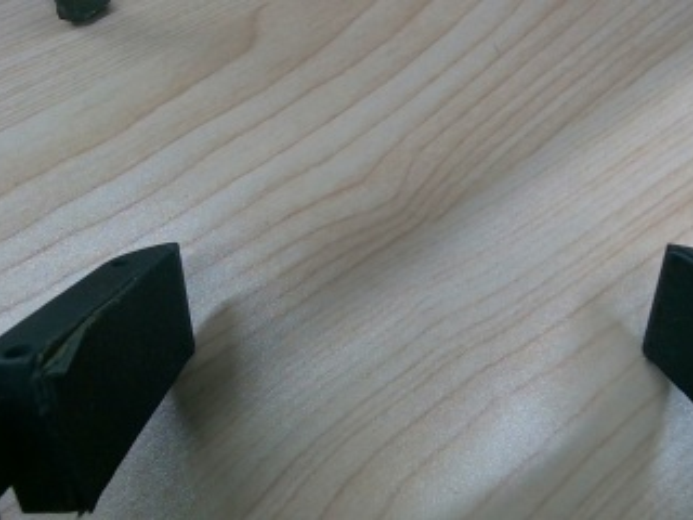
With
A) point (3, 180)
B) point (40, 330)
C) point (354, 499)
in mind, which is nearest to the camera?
point (40, 330)

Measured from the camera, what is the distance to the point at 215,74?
14.4cm

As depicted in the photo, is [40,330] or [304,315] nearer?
[40,330]

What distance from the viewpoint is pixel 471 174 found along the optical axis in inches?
4.87

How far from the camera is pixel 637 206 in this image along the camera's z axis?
0.381 ft

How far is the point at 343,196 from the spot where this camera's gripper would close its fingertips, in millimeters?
29

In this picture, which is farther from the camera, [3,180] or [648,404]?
[3,180]

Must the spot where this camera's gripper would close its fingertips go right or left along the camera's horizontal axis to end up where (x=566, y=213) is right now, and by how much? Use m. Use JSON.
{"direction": "right", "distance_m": 0.039}

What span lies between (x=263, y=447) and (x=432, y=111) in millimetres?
98

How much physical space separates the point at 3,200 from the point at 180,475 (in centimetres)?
8.8

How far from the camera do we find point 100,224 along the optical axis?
125 mm

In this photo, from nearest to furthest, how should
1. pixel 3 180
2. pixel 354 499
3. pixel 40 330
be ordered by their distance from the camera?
pixel 40 330 < pixel 354 499 < pixel 3 180

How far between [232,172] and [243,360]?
0.169 ft

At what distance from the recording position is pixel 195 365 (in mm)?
107

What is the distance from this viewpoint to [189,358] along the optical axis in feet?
0.346

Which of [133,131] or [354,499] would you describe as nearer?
[354,499]

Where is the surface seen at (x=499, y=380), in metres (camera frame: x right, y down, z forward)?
(0.034, 0.026, 0.101)

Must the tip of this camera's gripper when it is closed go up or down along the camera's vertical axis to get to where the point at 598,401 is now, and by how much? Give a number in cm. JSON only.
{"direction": "down", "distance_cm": 2.9}

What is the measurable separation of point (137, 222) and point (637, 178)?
132 mm

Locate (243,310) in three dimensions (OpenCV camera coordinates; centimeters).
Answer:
(-2.4, 1.2, 11.2)

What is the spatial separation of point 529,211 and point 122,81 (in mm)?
124

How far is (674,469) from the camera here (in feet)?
0.298

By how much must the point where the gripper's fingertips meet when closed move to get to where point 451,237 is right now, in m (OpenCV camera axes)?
(0.009, -0.008, 0.006)

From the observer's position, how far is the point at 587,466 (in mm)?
92

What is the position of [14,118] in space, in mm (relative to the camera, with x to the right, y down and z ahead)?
(-95, -41, 142)

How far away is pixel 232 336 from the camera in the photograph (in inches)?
4.31

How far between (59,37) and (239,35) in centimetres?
5.7
